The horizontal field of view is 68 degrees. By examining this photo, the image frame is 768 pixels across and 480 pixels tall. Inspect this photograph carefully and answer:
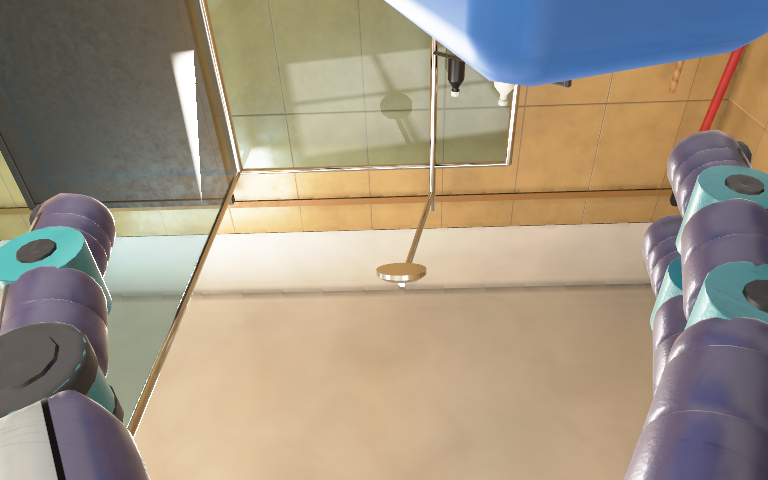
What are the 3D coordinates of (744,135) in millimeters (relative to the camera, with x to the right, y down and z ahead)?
(1279, -371, 2001)

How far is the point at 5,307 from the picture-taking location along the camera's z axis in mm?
88

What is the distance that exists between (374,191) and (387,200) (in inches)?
2.61

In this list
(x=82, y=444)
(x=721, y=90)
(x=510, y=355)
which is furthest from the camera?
(x=510, y=355)

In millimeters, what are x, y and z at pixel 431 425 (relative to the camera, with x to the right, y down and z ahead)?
(174, 679, 2064)

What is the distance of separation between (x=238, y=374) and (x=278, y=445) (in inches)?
15.36

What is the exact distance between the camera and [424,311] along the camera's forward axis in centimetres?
253.7

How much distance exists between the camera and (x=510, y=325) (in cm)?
244.8

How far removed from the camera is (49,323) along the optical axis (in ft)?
0.270

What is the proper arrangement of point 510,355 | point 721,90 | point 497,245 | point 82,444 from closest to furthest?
point 82,444 < point 721,90 < point 510,355 < point 497,245

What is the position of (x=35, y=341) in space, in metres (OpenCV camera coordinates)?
(-0.049, 0.014, 0.079)

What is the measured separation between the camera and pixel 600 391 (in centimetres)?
215.6

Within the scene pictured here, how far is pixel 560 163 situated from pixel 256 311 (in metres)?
1.470

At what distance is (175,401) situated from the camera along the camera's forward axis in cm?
219.3

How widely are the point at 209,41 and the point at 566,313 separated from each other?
180.7cm

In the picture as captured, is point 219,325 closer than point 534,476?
No

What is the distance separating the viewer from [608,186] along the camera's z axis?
231.8 centimetres

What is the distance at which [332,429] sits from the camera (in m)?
2.066

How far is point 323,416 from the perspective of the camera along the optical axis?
83.18 inches

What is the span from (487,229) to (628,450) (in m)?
1.000

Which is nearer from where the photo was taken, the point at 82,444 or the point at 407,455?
the point at 82,444

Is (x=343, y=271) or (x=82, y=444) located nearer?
(x=82, y=444)

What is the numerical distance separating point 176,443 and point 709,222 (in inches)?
88.26
